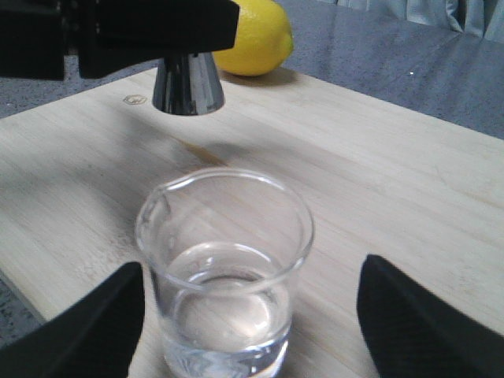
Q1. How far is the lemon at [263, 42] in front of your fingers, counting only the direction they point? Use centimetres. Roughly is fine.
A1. 22 cm.

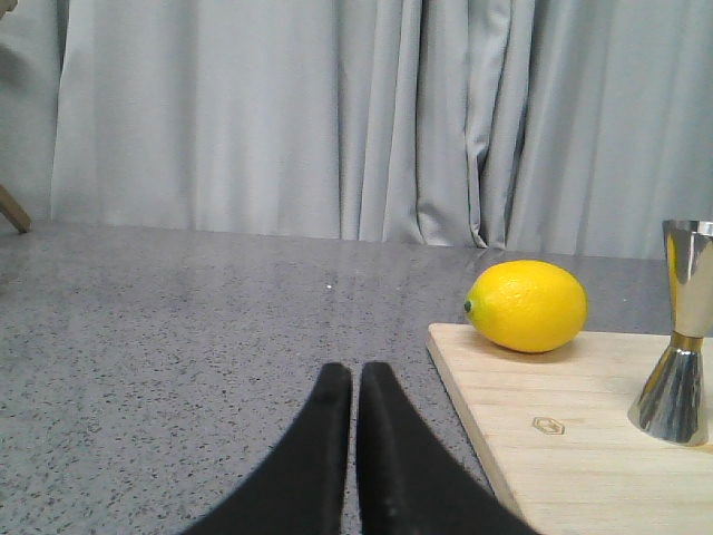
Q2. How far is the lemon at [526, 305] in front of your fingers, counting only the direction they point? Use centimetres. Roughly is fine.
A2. 23 cm.

